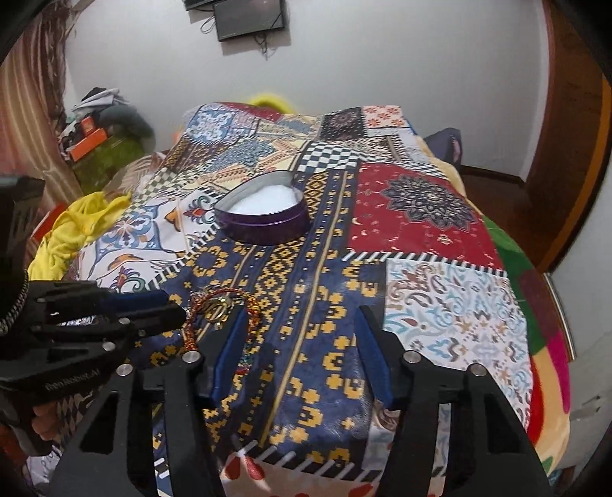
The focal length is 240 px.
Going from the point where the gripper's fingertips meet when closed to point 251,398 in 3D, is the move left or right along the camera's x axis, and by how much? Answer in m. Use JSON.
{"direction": "left", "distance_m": 0.028}

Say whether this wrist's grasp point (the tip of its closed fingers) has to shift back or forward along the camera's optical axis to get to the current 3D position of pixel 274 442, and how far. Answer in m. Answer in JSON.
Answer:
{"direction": "back", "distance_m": 0.037}

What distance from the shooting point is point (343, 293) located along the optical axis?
0.537 ft

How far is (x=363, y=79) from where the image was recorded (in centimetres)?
105.4

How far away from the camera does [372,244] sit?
0.641ft

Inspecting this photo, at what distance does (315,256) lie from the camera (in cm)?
19.8

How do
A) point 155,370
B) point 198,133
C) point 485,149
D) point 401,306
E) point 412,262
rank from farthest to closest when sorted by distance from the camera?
point 485,149 → point 198,133 → point 412,262 → point 401,306 → point 155,370

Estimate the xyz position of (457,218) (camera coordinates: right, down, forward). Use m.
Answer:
(0.166, -0.035, 0.205)

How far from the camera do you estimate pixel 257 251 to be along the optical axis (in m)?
0.221

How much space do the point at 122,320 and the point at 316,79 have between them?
144.4 cm

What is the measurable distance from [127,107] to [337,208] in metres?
1.784

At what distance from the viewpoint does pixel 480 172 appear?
134.1 cm

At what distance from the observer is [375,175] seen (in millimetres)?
285

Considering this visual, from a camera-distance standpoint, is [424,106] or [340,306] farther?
[424,106]

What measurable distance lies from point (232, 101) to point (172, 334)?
59.06 inches

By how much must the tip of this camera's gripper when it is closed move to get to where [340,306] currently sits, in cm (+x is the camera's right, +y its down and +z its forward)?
(2.7, 0.0, 2.7)

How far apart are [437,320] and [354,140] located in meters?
0.576

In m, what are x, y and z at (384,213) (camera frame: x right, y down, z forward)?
(0.087, -0.039, 0.225)

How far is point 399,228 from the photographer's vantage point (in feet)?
0.669

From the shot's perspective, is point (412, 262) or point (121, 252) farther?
point (121, 252)

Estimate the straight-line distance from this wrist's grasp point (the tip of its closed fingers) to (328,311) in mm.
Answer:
33

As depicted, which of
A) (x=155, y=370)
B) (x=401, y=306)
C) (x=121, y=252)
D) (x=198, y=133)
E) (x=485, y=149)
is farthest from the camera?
(x=485, y=149)

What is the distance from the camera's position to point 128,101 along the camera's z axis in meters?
1.136

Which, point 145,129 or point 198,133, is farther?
point 145,129

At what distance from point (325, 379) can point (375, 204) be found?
18.7 centimetres

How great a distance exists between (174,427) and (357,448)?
0.091 meters

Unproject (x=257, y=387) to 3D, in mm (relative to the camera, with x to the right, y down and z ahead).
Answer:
(-23, 77, 119)
